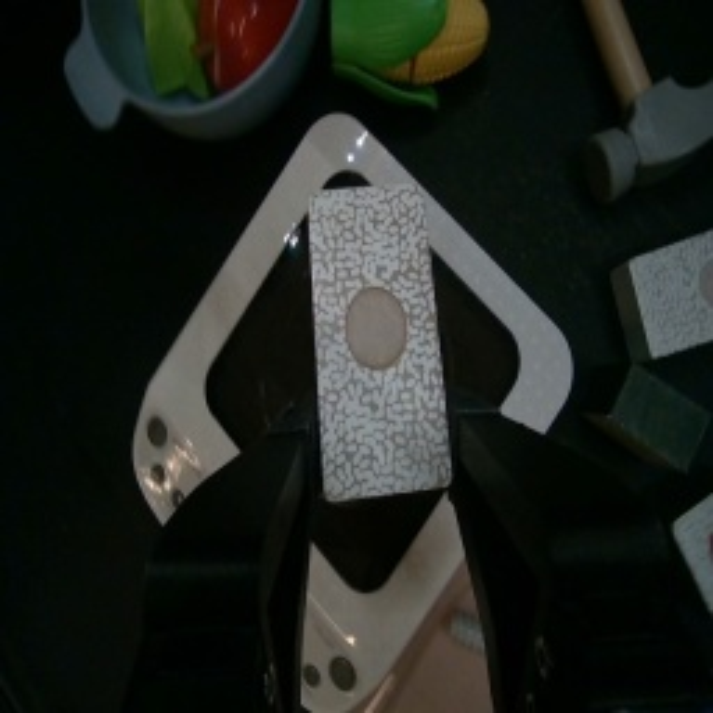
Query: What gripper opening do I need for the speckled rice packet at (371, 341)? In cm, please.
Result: 3.4 cm
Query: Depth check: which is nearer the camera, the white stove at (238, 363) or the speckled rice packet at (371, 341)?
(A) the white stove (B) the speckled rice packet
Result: (B) the speckled rice packet
